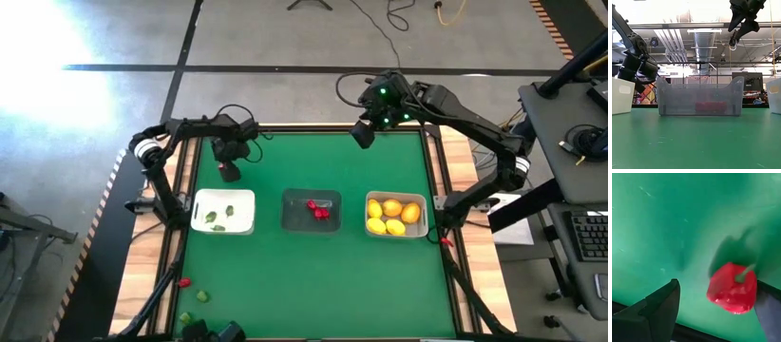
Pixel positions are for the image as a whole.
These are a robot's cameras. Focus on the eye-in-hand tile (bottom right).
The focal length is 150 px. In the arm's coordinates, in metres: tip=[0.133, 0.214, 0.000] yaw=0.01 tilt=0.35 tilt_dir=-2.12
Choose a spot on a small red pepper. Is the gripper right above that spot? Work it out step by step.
Small red pepper: at (733, 289)
Spot straight below the gripper: (715, 285)
Error right in the picture ≈ 0.011 m
Error up in the picture ≈ 0.012 m, ignoring height (the point only appears below the landing spot because of the viewpoint)
Picture right, in the arm's axes = (cos(yaw), sin(yaw)) = (cos(0.01), sin(0.01)) = (1.000, 0.010)
Picture up, in the arm's axes = (-sin(yaw), cos(yaw)) = (-0.010, 1.000)
Move = error right · picture right + error up · picture up = 0.011 · (1.000, 0.010) + 0.012 · (-0.010, 1.000) = (0.011, 0.012) m
Goal = tip + move = (0.133, 0.214) + (0.011, 0.012) = (0.144, 0.226) m
Distance to move = √(0.011² + 0.012²) = 0.016 m
Lined up (within 0.02 m)? 0.016 < 0.02, so yes
